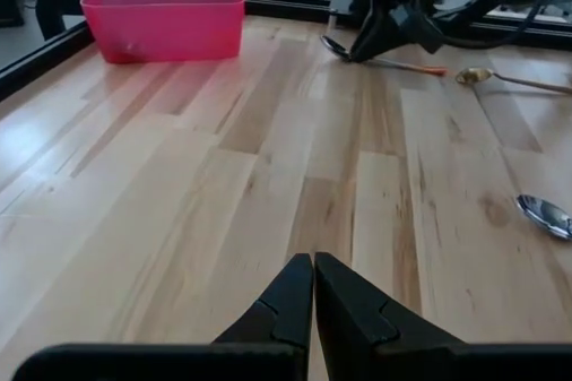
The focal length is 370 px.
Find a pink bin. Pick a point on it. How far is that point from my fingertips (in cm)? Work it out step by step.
Where the fingertips would meet: pixel (315, 271), depth: about 11.0 cm
Pink bin: pixel (147, 29), depth: about 42.0 cm
Forward = object depth - fingertip depth = 42.0 - 11.0 = 31.0 cm
Right of the fingertips: about -16.5 cm
Down from the fingertips: about -22.3 cm
Straight-line distance = sqrt(forward^2 + right^2 + down^2) = sqrt(31.0^2 + (-16.5)^2 + (-22.3)^2) = 41.6 cm
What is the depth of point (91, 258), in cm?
23.6
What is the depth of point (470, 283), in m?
0.235
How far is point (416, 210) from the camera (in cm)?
28.2
